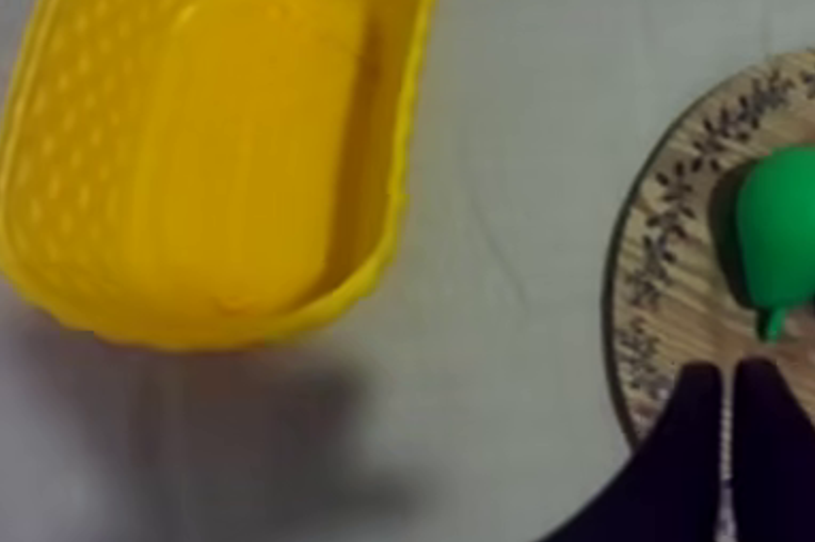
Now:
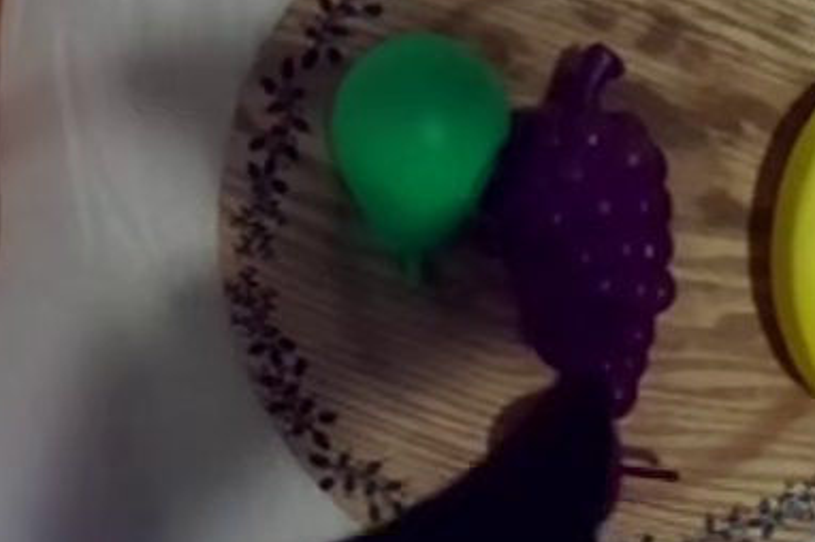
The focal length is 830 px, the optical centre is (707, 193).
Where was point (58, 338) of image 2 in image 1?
[421, 370]
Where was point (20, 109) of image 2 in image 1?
[408, 168]
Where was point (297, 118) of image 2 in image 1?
[685, 207]
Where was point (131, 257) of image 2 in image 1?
[515, 304]
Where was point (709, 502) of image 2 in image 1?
out of view
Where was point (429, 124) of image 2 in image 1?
out of view
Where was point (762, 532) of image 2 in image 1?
out of view
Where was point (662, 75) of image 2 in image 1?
out of view
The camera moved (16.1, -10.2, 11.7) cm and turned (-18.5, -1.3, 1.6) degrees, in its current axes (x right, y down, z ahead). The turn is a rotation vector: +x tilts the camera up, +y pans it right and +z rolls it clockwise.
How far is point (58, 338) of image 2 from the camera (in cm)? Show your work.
In image 1: (421, 370)
Lens distortion: too large to triangulate
Estimated depth ≈ 28.4 cm
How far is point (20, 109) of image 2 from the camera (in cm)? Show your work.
In image 1: (408, 168)
Lens distortion: too large to triangulate
Estimated depth ≈ 27.6 cm
